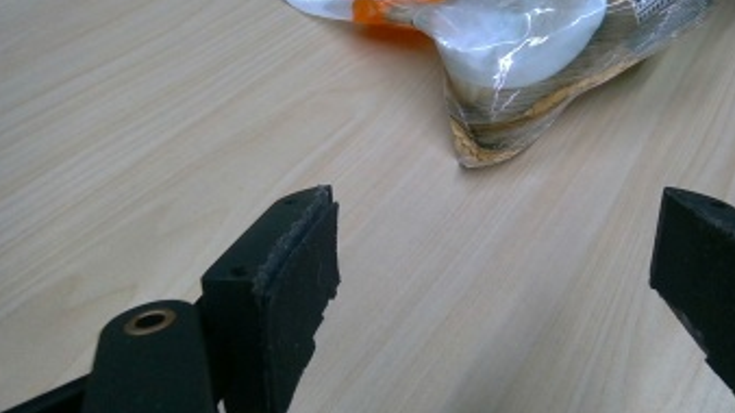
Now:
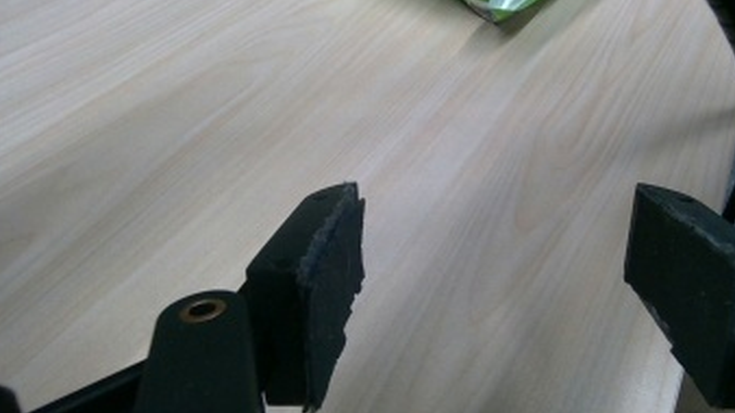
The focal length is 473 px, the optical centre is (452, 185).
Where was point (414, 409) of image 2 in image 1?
out of view
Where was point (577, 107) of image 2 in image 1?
[714, 167]
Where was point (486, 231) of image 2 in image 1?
[631, 318]
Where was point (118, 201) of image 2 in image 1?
[222, 250]
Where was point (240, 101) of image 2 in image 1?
[342, 136]
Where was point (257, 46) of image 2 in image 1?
[355, 72]
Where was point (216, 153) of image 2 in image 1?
hidden
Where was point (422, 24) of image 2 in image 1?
hidden
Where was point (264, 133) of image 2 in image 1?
[372, 178]
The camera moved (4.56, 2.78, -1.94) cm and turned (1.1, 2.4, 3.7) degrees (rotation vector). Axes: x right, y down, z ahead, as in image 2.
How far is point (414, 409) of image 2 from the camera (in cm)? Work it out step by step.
In image 1: out of view, so can't triangulate
Estimated depth: about 14.3 cm
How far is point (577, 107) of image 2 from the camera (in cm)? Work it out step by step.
In image 1: (714, 167)
Lens distortion: small
Without the rotation = (714, 167) rotated by (-1.1, -2.4, -3.7) degrees = (687, 161)
Shift in x = 687 - 577 = 110 px
Pixels from centre = 687 - 452 = 235 px
Depth = (focal length * move right - pixels from centre * move ahead) / shift = (473 * 4.56 - 235 * (-1.94)) / 110 = (2156.88 - (-455.9)) / 110 = 2612.78 / 110 = 23.8 cm
